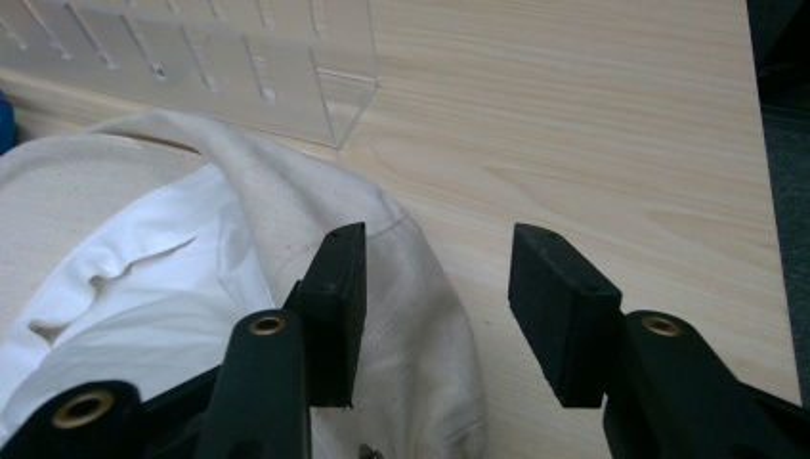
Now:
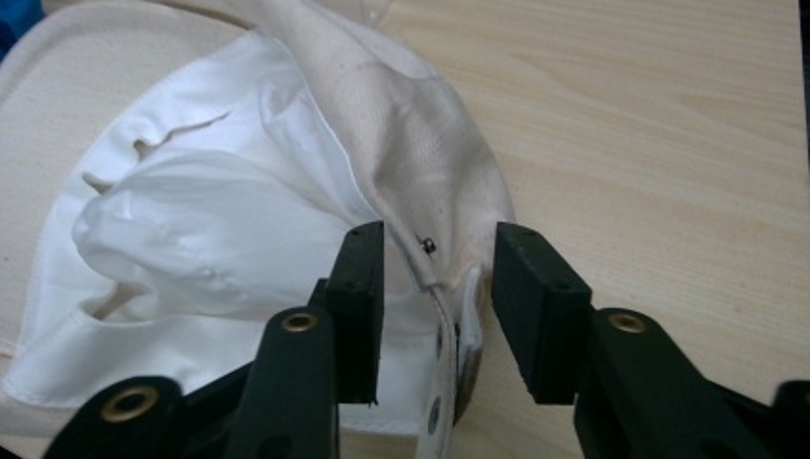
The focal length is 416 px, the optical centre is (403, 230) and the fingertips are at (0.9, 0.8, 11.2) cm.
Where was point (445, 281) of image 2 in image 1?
out of view
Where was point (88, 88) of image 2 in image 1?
[47, 216]
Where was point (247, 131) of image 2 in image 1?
[208, 263]
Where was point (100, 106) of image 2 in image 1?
[59, 236]
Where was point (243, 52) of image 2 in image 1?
[208, 180]
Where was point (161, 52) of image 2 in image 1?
[125, 181]
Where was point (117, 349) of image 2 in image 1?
out of view
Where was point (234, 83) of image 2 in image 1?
[198, 209]
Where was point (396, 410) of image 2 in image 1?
out of view
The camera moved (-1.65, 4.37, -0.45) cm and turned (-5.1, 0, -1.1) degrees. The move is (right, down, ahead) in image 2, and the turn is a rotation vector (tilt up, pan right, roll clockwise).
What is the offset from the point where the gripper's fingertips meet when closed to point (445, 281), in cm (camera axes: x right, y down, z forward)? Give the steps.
Match in image 1: out of view, so can't triangulate
Estimated depth ~ 12.2 cm
Right of the camera = (x - centre x) * depth / focal length = (445 - 403) * 12.2 / 416 = 1.2 cm
Down from the camera = (y - centre y) * depth / focal length = (281 - 230) * 12.2 / 416 = 1.5 cm
From the fingertips = (right, down, depth) - fingertips = (1.2, 1.5, 12.2) - (0.9, 0.8, 11.2) = (0.3, 0.7, 1.0) cm
Would closing now pinch that exact spot? maybe
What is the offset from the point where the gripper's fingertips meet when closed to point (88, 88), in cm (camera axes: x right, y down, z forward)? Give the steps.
Match in image 1: (47, 216)
Lens distortion: small
Without the rotation = (47, 216) rotated by (5.1, 0, 1.1) degrees = (45, 172)
Parallax in y = 172 - 88 = 84 px
Pixels from centre = 172 - 230 = -58 px
Depth = (focal length * move down - pixels from centre * move ahead) / parallax = (416 * 4.37 - (-58) * (-0.45)) / 84 = (1817.92 - 26.1) / 84 = 1791.82 / 84 = 21.3 cm
Right of the camera ~ -16.3 cm
Down from the camera ~ -7.3 cm
From the fingertips = (right, down, depth) - fingertips = (-16.3, -7.3, 21.3) - (0.9, 0.8, 11.2) = (-17.2, -8.1, 10.1) cm
Would closing now pinch that exact spot? no
